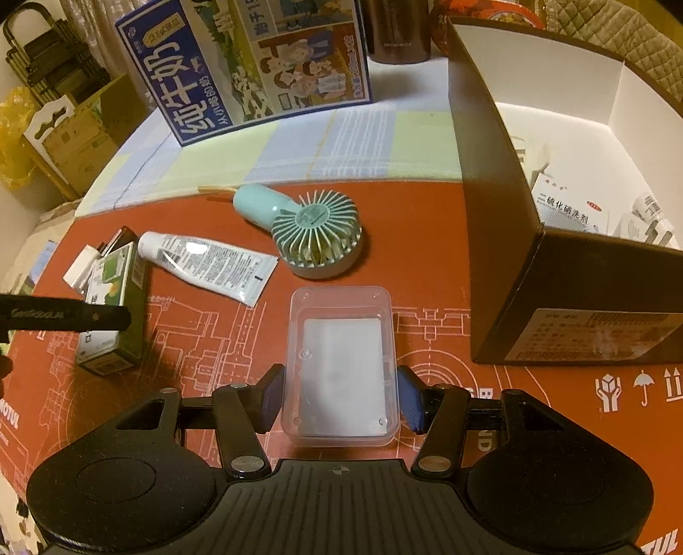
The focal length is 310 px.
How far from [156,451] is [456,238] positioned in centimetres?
22.8

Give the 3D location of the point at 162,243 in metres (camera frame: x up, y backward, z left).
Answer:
(0.046, -0.249, 0.156)

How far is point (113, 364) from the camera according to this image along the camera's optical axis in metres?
0.205

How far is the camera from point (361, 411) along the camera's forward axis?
0.125 meters

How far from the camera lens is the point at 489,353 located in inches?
6.29

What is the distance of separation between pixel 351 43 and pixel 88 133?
1.103m

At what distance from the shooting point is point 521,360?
161 mm

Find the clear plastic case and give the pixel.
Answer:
[342,366]

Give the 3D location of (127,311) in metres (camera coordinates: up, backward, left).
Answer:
(-0.012, -0.196, 0.155)

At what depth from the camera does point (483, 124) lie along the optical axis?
5.60 inches

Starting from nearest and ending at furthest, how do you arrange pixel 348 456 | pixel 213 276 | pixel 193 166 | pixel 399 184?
1. pixel 348 456
2. pixel 213 276
3. pixel 399 184
4. pixel 193 166

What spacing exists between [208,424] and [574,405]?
195mm

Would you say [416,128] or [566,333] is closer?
[566,333]

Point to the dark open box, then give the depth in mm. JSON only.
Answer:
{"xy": [555, 273], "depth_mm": 91}

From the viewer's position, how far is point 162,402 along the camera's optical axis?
7.8 centimetres

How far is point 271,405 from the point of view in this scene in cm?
10.9

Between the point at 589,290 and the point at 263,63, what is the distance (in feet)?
1.253

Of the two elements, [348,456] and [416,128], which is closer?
[348,456]

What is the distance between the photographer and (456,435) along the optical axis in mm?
68
